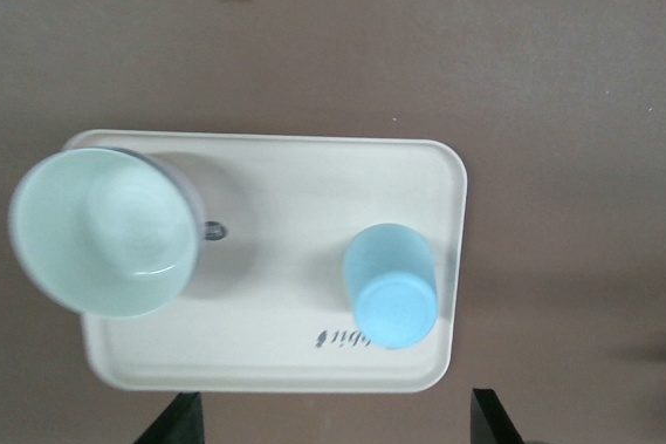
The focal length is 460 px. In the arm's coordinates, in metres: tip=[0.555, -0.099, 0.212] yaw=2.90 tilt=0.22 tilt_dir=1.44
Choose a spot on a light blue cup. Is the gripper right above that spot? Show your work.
Light blue cup: at (389, 263)
Going straight down, the gripper lands at: (347, 226)
Offset right in the picture: about 0.029 m
Offset up in the picture: about -0.004 m
Picture right, in the arm's axes = (cos(yaw), sin(yaw)) = (cos(2.90), sin(2.90)) = (-0.971, 0.239)
Picture up, in the arm's axes = (-sin(yaw), cos(yaw)) = (-0.239, -0.971)
Move = offset right * picture right + offset up * picture up = 0.029 * (-0.971, 0.239) + (-0.004) * (-0.239, -0.971) = (-0.027, 0.011) m
New position = tip + move = (0.555, -0.099) + (-0.027, 0.011) = (0.528, -0.088) m
Distance to move = sqrt((-0.027)^2 + 0.011^2) = 0.029 m
Lined up (within 0.02 m)? 0.029 >= 0.02, so no
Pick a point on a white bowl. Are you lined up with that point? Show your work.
White bowl: at (108, 227)
Going straight down, the gripper lands at: (347, 226)
Offset right in the picture: about -0.179 m
Offset up in the picture: about 0.011 m
Picture right, in the arm's axes = (cos(yaw), sin(yaw)) = (cos(2.90), sin(2.90)) = (-0.971, 0.239)
Picture up, in the arm's axes = (-sin(yaw), cos(yaw)) = (-0.239, -0.971)
Move = offset right * picture right + offset up * picture up = -0.179 * (-0.971, 0.239) + 0.011 * (-0.239, -0.971) = (0.171, -0.053) m
New position = tip + move = (0.555, -0.099) + (0.171, -0.053) = (0.726, -0.152) m
Distance to move = sqrt(0.171^2 + (-0.053)^2) = 0.179 m
Lined up (within 0.02 m)? 0.179 >= 0.02, so no
